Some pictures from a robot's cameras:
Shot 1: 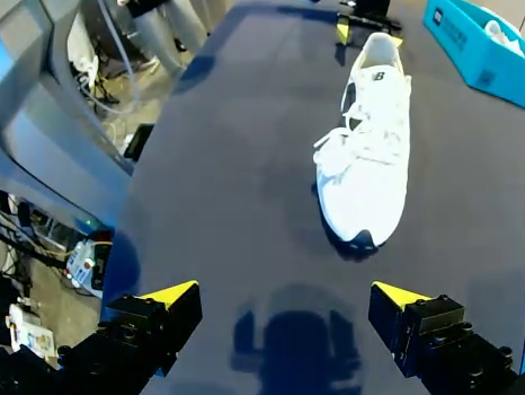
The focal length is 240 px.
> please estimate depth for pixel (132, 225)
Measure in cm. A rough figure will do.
About 32 cm.
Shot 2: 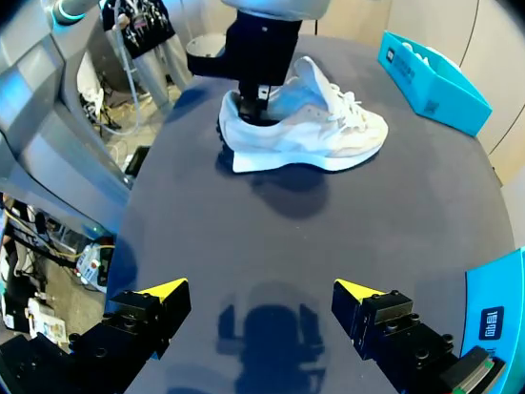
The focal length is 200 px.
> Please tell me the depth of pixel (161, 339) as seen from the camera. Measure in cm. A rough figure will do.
About 7 cm.
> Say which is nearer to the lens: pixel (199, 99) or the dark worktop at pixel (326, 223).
The dark worktop at pixel (326, 223).
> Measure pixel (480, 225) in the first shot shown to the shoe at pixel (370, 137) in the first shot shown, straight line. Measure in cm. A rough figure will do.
About 22 cm.
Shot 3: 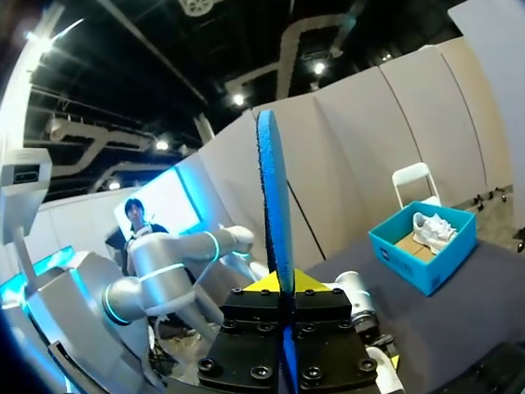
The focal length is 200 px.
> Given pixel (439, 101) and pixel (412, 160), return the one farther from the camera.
Pixel (412, 160).
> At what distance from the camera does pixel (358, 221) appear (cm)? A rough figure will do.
About 190 cm.
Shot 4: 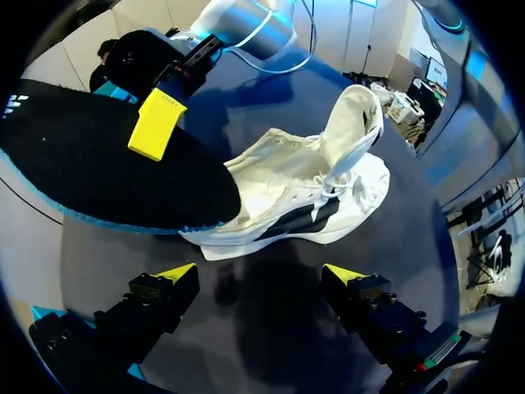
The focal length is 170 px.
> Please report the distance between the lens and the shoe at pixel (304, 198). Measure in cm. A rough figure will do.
About 14 cm.
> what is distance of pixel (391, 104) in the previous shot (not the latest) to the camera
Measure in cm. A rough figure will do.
About 152 cm.
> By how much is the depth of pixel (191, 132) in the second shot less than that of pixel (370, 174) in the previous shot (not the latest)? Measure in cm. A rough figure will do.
143 cm.
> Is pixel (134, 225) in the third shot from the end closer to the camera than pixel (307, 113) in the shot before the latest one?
Yes.
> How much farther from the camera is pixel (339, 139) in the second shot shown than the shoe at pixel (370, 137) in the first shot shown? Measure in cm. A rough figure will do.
6 cm.
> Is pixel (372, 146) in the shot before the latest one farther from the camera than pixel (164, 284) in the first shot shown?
Yes.
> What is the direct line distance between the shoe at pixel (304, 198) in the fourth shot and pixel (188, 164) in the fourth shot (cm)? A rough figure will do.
About 9 cm.
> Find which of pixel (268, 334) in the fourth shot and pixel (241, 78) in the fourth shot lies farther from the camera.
Pixel (241, 78) in the fourth shot.
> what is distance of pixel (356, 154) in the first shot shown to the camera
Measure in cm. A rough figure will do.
About 21 cm.
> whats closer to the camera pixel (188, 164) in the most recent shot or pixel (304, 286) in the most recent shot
Pixel (188, 164) in the most recent shot.
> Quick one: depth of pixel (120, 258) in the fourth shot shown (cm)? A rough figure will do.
About 22 cm.
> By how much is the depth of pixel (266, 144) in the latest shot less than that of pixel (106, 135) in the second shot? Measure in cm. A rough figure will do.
156 cm.
